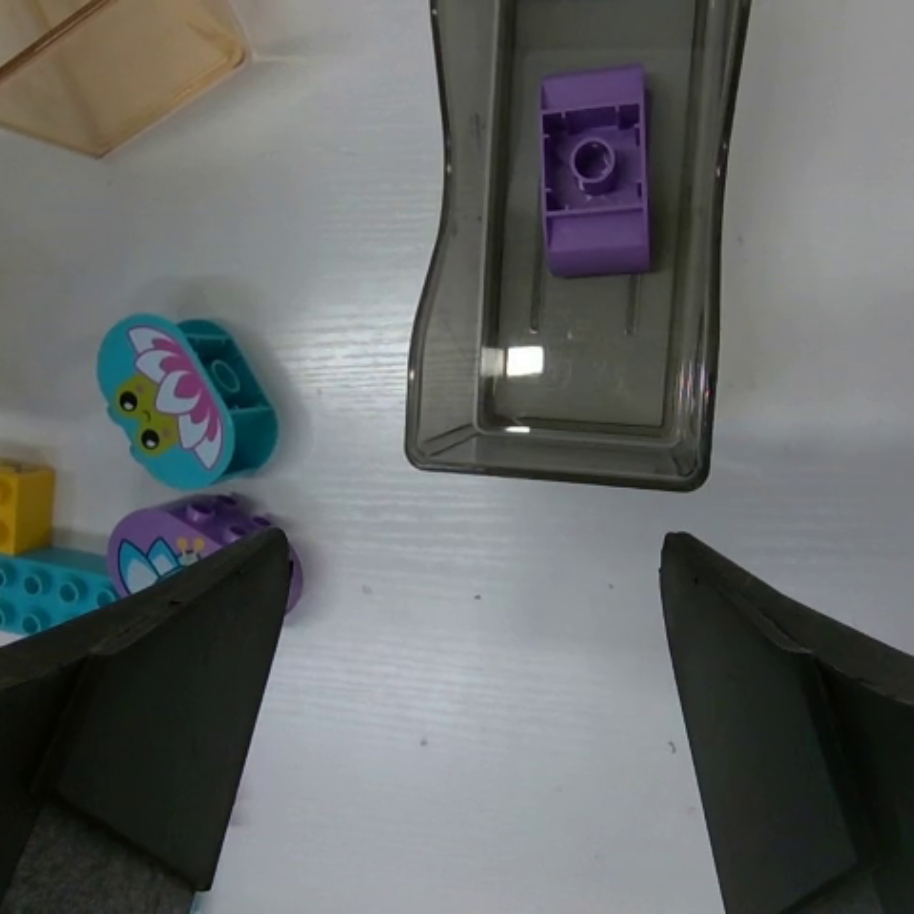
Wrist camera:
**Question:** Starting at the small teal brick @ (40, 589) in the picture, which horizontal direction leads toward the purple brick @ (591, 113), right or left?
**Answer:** Right

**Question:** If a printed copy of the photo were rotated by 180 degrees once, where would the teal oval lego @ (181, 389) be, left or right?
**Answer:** Right

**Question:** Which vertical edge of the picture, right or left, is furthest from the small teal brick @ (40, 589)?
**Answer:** Right

